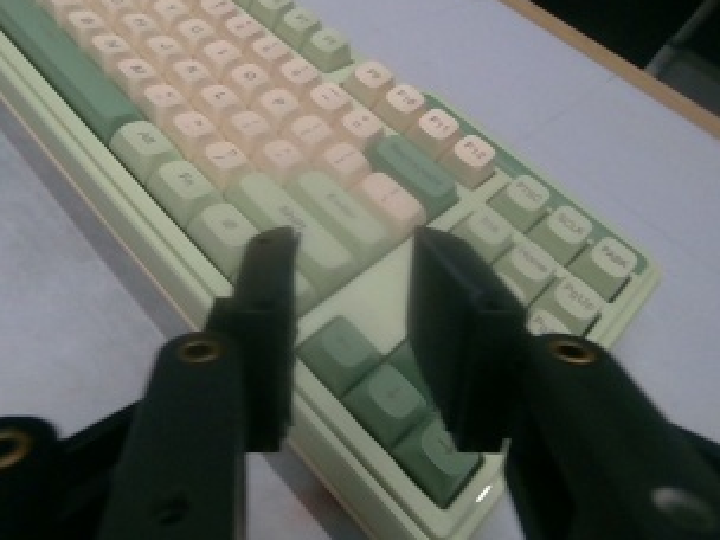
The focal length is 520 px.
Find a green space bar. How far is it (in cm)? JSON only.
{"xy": [76, 79], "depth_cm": 19.1}
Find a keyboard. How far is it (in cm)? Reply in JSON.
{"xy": [216, 119], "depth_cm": 19.7}
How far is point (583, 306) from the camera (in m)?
0.170
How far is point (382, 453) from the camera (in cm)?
13.6
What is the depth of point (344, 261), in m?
0.164
